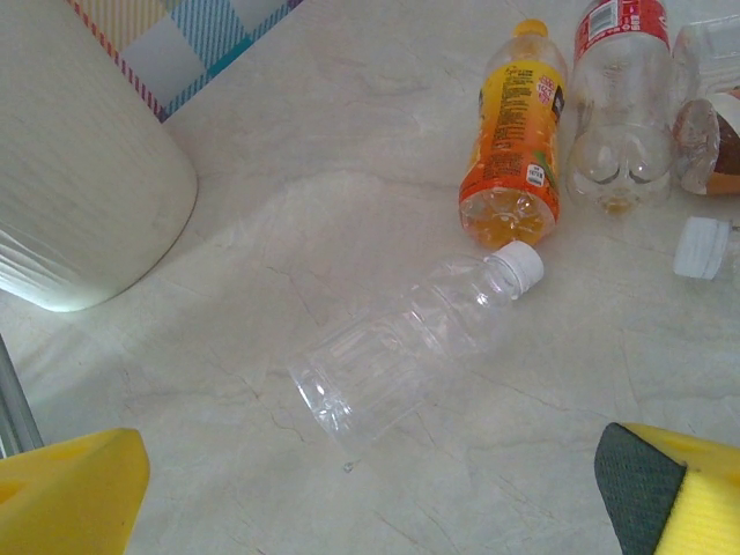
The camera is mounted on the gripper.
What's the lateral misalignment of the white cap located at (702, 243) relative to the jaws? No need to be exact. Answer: Right 17 cm.
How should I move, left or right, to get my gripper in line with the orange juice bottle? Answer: Right.
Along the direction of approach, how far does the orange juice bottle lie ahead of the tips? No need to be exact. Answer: Approx. 20 cm.
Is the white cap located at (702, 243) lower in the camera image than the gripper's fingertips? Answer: No.
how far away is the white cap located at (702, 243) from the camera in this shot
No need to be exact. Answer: Approx. 23 cm.
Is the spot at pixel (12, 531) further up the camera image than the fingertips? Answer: No.
